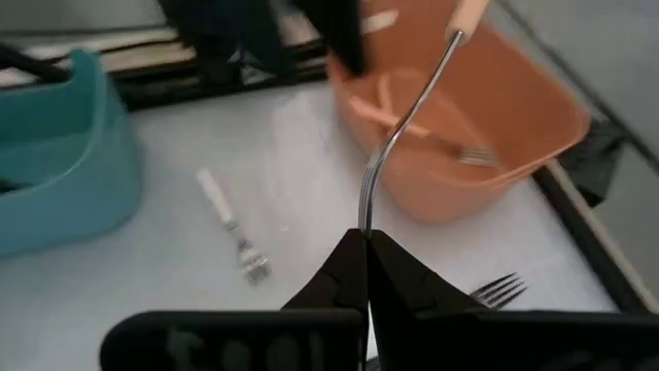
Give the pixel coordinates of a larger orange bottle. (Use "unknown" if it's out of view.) unknown
Is the teal tray at (51, 155) more than 20 centimetres from where the picture was taken? True or false? (Use "unknown" if it's out of view.) true
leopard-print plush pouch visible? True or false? false
Give the pixel coordinates of the orange bin. (Use "unknown" if it's out of view.) (438, 191)
Where in the image can you see a white-handled fork? (Use "unknown" if it's out of view.) (232, 223)
